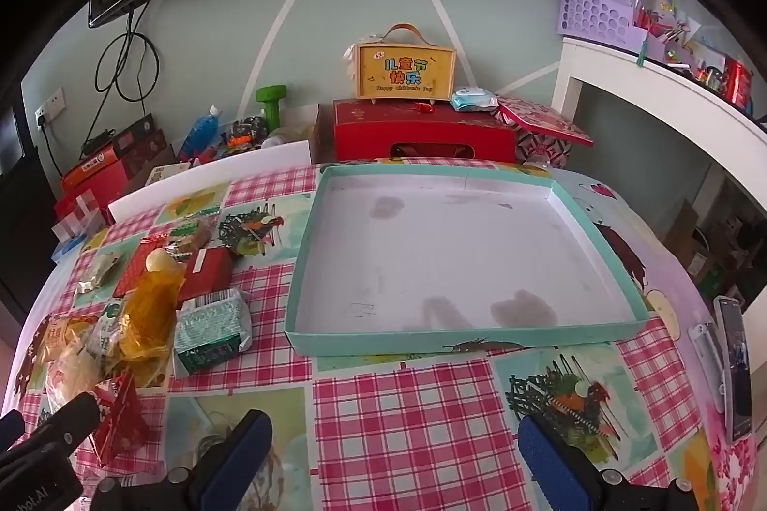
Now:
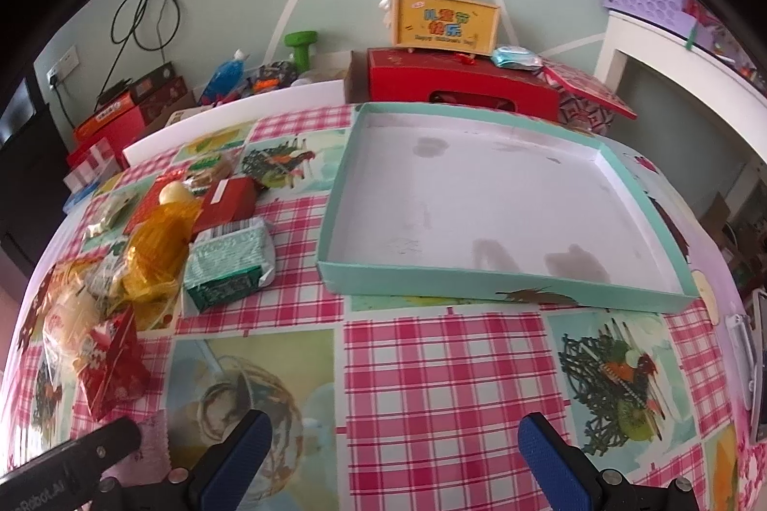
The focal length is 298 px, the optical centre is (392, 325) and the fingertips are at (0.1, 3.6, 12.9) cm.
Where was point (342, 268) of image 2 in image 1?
[306, 337]
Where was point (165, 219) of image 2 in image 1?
[153, 288]
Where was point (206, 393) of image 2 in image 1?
[199, 444]
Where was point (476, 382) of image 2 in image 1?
[428, 425]
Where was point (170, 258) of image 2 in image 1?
[160, 324]
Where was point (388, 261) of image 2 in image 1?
[345, 328]
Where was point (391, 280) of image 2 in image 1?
[348, 344]
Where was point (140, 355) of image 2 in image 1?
[139, 410]
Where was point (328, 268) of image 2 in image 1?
[294, 338]
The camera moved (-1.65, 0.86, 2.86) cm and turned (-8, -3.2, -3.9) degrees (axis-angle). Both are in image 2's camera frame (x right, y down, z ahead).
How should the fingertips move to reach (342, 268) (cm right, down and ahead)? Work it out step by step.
Same point in image 1: (306, 337)
Lens distortion: too large to triangulate
Depth by eye ≈ 15.2 cm
Right of the camera = (x - centre x) × depth / focal length = (342 - 392) × 15.2 / 298 = -2.6 cm
Down from the camera = (y - centre y) × depth / focal length = (268 - 325) × 15.2 / 298 = -2.9 cm
From the fingertips = (right, down, depth) - fingertips = (-2.6, -2.9, 15.2) - (0.1, 3.6, 12.9) = (-2.7, -6.5, 2.3) cm
Between the fingers? no
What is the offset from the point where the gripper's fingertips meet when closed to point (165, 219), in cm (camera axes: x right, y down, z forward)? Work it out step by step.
Same point in image 1: (153, 288)
Lens distortion: too large to triangulate
Depth by eye ≈ 16.8 cm
Right of the camera ≈ -17.4 cm
Down from the camera ≈ -8.2 cm
From the fingertips = (right, down, depth) - fingertips = (-17.4, -8.2, 16.8) - (0.1, 3.6, 12.9) = (-17.5, -11.8, 3.9) cm
Between the fingers? no
